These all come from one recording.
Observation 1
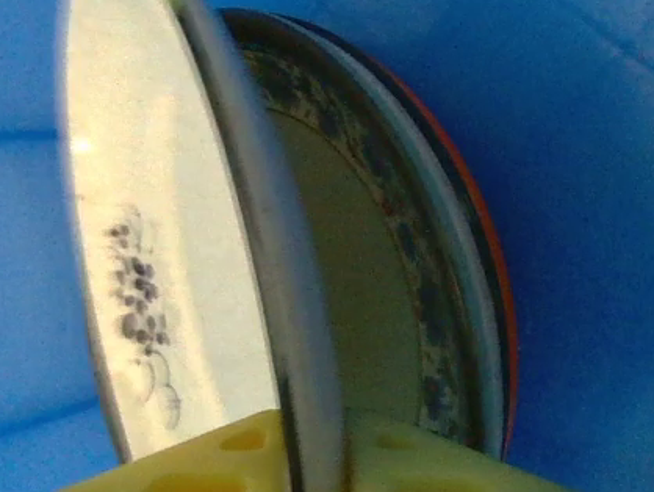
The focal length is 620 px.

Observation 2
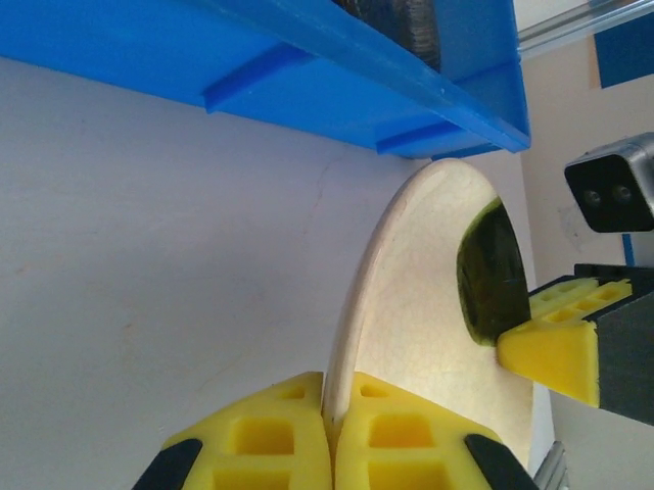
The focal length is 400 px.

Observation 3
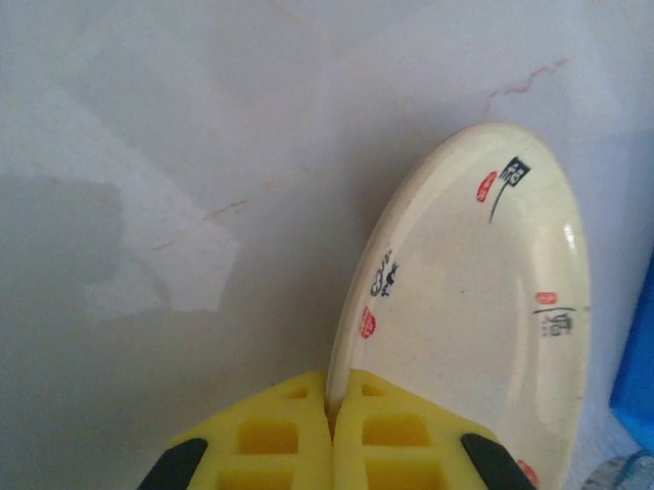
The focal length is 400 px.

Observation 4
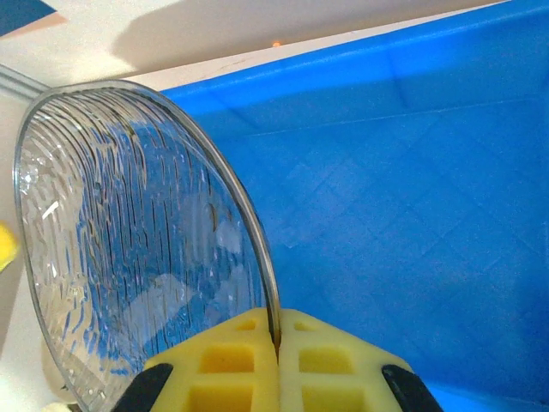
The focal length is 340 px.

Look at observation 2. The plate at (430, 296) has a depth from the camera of 137 mm.
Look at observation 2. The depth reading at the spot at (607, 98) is 672 mm.
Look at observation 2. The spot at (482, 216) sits 151 mm from the camera.
